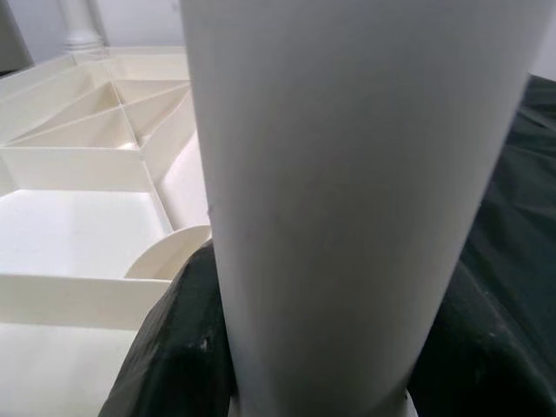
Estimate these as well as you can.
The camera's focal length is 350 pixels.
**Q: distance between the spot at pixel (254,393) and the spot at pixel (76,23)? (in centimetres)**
59.3 centimetres

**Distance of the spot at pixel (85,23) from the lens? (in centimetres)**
49.9 centimetres

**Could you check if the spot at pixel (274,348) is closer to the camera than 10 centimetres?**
yes

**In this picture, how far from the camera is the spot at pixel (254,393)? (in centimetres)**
6.3 centimetres

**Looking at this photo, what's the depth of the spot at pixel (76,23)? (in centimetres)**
49.5 centimetres

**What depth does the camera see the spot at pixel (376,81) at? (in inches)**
1.8 inches

